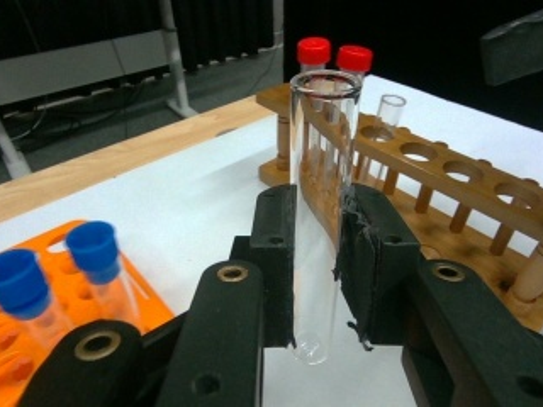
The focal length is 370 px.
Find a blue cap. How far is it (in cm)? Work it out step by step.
Position in the image: (9, 275)
Edge pixels: (0, 253), (32, 317)
Apparent size = √((32 − 0)² + (317 − 253)²) = 72 px
Real size ≈ 2.3 cm
Distance from the camera = focal length × real size / apparent size = 370 × 2.3 / 72 = 11.8 cm
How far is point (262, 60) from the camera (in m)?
2.438
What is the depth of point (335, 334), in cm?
22.4
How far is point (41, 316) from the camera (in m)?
0.123
